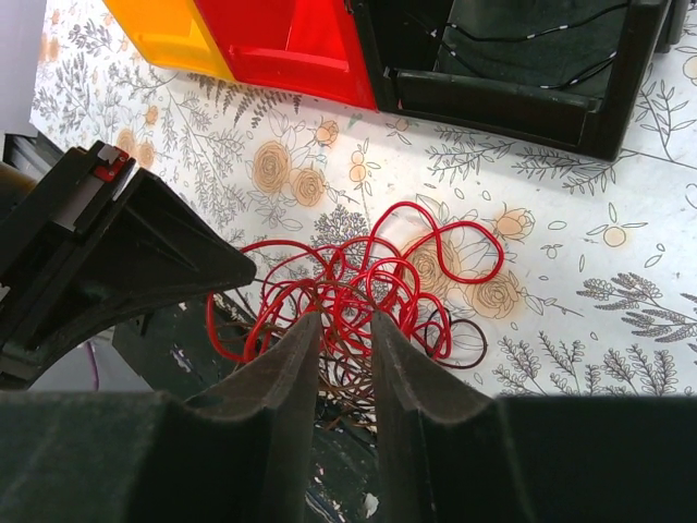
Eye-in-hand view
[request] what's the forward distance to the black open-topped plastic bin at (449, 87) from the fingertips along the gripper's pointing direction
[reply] Around 4.3 inches forward.
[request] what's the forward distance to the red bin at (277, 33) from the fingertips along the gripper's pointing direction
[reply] Around 9.1 inches forward.
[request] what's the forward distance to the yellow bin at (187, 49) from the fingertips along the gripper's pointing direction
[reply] Around 9.3 inches forward.
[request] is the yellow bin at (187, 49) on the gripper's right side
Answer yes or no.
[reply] No.
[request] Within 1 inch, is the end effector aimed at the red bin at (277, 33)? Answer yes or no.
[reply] No.
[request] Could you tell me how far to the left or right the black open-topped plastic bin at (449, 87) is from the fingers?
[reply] It comes to 1.9 inches right.
